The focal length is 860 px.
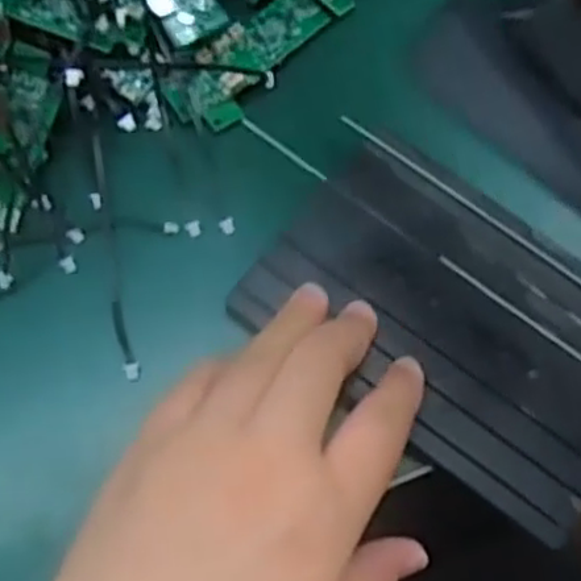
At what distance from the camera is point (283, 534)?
0.770 feet

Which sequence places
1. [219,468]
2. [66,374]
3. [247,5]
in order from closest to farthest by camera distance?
[219,468], [66,374], [247,5]

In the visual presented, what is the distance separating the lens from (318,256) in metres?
0.33

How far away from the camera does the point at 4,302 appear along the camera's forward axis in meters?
0.33

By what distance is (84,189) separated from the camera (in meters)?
0.34

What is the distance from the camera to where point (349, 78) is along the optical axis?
0.36 metres

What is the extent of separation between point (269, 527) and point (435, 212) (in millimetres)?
152

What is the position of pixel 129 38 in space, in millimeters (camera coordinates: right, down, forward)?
(-63, -99, 337)

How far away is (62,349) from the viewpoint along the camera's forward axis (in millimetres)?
324

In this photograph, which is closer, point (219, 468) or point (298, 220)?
point (219, 468)

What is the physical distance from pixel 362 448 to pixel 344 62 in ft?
0.58

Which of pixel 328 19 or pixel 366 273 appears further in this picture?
pixel 328 19

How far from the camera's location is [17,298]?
0.33 metres

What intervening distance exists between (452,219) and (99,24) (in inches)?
6.11

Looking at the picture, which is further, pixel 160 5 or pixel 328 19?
pixel 328 19

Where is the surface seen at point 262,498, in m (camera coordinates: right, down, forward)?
(-0.007, 0.057, 0.236)

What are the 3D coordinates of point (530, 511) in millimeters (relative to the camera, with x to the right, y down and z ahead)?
(85, 79, 303)

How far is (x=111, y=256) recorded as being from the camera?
1.095 feet

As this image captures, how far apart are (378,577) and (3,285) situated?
0.17m

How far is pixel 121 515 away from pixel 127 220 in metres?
0.13

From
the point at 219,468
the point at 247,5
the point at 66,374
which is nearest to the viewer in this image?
the point at 219,468

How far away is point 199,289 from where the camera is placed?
1.089 ft

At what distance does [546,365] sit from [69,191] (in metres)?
0.20
